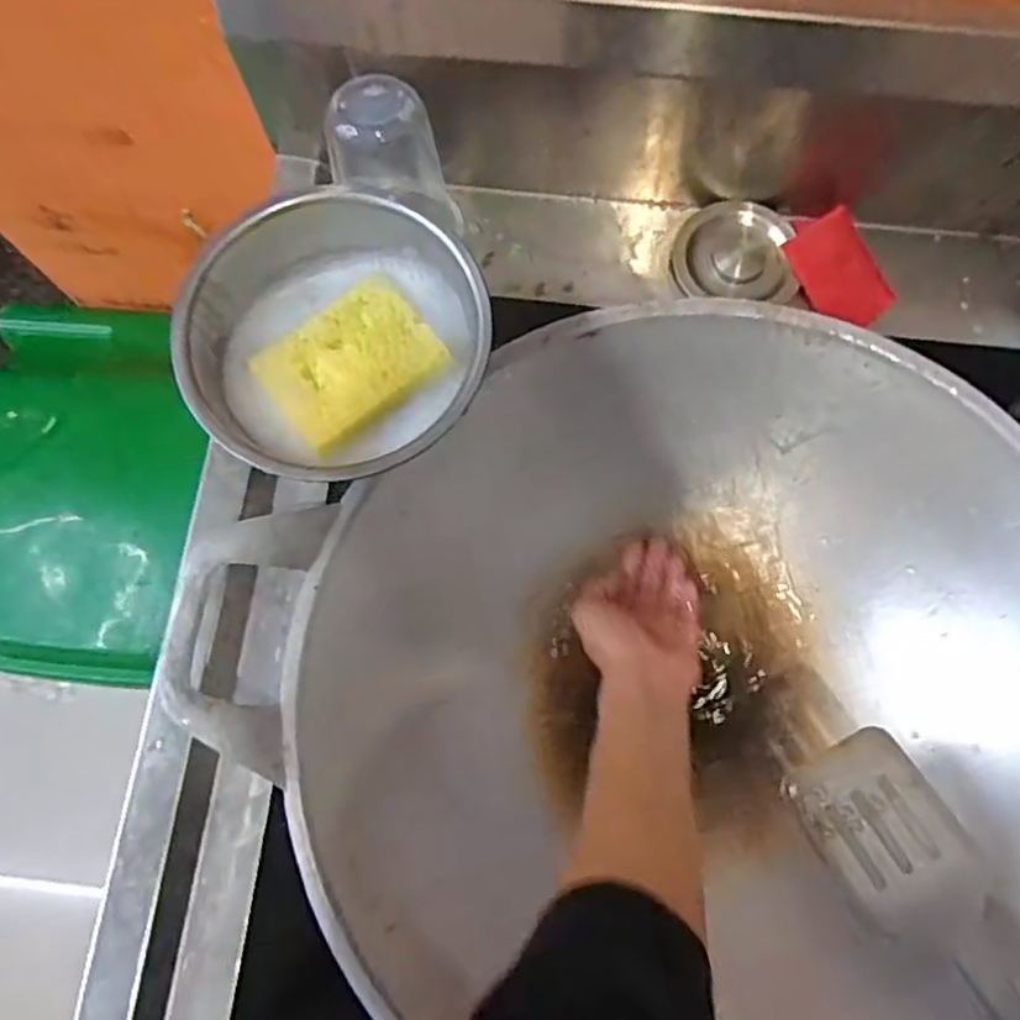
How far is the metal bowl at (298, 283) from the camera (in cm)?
47.0
